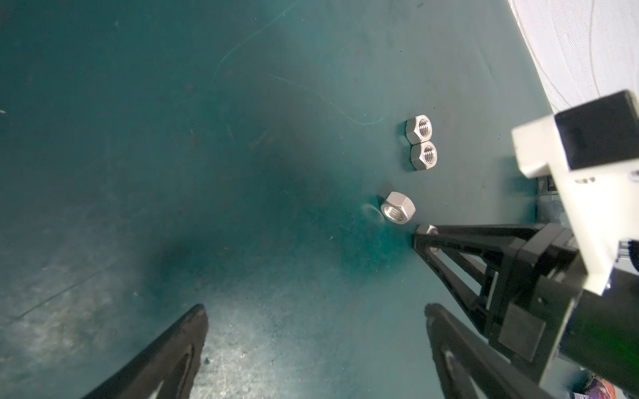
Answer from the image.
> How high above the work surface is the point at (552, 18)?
~0.032 metres
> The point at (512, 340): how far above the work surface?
~0.079 metres
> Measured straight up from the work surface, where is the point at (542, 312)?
~0.091 metres
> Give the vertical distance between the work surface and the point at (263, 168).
~0.000 metres
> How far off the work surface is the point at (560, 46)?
~0.030 metres
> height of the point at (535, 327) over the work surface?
~0.088 metres
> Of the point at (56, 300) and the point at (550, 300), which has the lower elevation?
The point at (56, 300)
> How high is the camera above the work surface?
~0.138 metres
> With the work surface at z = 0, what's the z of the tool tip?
~0.053 metres
